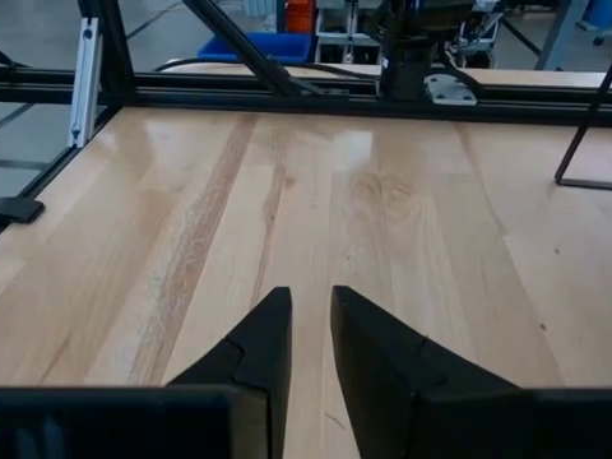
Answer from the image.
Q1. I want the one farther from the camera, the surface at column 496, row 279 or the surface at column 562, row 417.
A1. the surface at column 496, row 279

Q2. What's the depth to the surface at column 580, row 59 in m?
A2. ~3.057 metres

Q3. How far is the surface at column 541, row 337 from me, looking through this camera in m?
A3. ~0.274 metres

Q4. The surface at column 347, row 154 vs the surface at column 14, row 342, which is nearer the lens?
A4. the surface at column 14, row 342

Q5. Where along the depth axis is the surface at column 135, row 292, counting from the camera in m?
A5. ~0.287 metres

